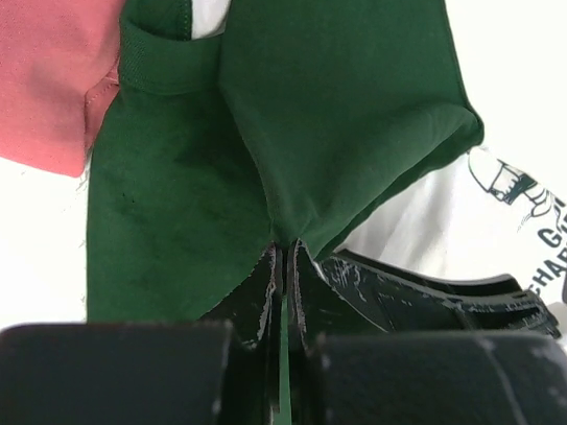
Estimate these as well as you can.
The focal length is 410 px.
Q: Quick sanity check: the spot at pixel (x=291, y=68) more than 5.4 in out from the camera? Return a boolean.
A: True
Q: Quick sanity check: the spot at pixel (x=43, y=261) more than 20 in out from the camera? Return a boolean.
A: False
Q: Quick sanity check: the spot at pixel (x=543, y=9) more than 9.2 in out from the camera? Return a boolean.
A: True
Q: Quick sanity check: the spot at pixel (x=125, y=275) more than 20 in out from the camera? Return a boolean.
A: False
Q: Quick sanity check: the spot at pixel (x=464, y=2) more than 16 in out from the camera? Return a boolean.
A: False
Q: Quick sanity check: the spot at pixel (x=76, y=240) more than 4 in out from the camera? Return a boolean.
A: True
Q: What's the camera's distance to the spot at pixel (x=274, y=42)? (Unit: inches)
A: 9
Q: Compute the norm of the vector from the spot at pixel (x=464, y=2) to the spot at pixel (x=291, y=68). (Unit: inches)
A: 6
